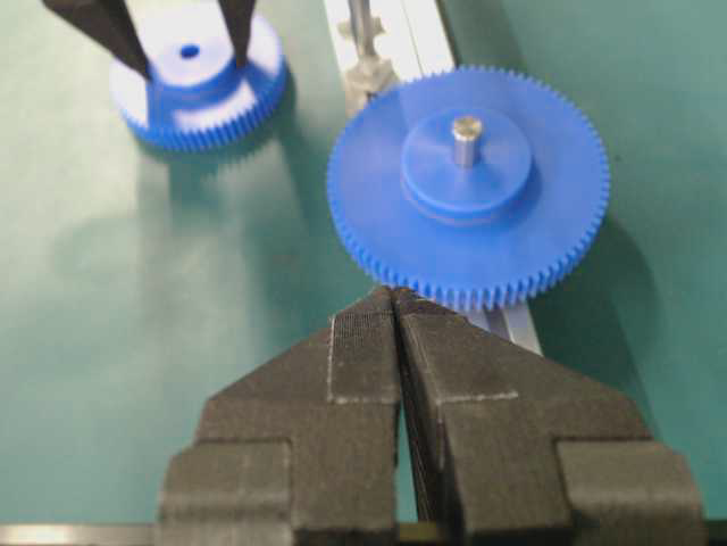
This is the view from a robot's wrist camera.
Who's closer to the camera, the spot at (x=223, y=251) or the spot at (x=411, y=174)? The spot at (x=411, y=174)
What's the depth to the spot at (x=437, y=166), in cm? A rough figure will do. Approx. 31 cm
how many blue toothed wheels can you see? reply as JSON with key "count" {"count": 2}
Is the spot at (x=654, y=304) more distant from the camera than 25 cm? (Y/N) Y
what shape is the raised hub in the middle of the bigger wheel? It's a short, round cylinder.
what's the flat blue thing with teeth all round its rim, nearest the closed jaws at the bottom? It's a blue plastic gear.
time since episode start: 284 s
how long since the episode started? 284 s
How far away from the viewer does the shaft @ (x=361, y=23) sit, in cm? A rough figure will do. Approx. 38 cm
